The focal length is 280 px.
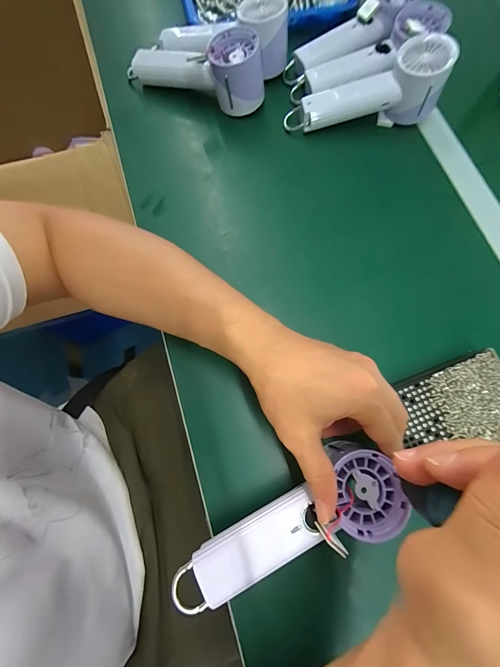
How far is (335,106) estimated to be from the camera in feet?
1.154

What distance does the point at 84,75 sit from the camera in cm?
44.0

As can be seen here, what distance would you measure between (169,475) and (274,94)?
55.6cm

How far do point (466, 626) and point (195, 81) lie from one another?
52.3 cm

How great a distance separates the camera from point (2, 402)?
0.827ft

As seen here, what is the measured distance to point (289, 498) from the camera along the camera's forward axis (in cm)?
23.0

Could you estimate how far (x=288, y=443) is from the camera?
20.2 centimetres

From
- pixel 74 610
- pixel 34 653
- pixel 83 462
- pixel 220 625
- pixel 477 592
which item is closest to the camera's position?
pixel 477 592

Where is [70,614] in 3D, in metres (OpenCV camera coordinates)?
(-0.155, 0.242, 0.239)

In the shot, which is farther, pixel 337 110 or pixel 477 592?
pixel 337 110

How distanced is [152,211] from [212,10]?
1.060ft

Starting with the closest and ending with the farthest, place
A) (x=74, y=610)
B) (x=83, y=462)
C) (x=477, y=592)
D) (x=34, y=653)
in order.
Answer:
(x=477, y=592)
(x=34, y=653)
(x=74, y=610)
(x=83, y=462)

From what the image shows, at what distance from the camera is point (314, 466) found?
0.201 m

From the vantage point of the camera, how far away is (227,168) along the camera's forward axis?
1.222ft

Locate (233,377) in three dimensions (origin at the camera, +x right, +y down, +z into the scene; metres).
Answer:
(-0.017, 0.046, 0.291)

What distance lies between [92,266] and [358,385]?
0.233m

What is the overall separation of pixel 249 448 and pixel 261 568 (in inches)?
3.89

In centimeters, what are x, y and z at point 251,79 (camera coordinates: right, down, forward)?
(0.3, -32.5, 35.5)

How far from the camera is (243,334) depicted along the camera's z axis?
8.23 inches

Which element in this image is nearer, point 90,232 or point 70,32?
point 90,232

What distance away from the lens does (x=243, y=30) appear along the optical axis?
12.42 inches

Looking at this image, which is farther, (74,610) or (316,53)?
(316,53)

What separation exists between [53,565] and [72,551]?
0.077 ft
